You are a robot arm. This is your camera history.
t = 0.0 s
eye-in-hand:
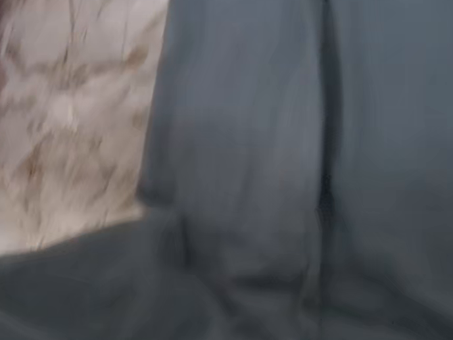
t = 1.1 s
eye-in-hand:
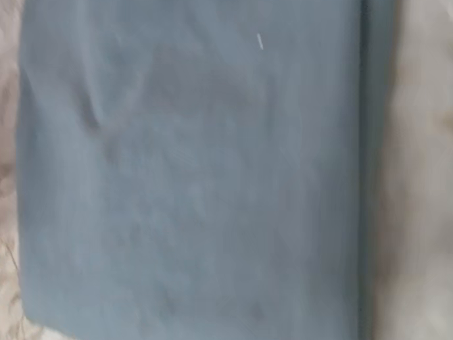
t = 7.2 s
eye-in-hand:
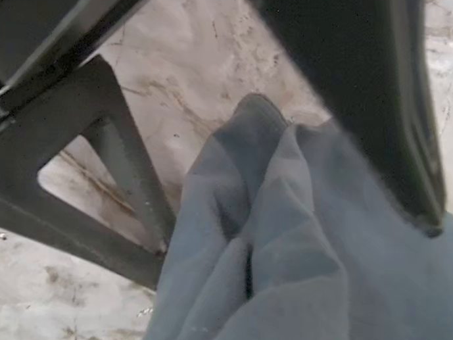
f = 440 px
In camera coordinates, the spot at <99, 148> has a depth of 15 cm.
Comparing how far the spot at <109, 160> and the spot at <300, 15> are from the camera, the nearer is the spot at <300, 15>.
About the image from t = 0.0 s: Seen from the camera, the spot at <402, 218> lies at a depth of 20 cm.
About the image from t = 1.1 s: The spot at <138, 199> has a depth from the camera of 20 cm.
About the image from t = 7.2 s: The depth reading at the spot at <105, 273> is 17 cm.
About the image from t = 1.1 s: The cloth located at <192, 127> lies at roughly 19 cm from the camera.
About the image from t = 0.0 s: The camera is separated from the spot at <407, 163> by 21 cm.
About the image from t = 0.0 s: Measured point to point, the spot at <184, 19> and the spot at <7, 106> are 21 cm apart.
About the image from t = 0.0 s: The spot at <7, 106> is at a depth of 41 cm.
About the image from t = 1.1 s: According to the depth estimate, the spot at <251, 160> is 17 cm from the camera.
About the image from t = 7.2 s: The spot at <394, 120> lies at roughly 7 cm from the camera.
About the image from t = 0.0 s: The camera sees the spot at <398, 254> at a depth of 20 cm.
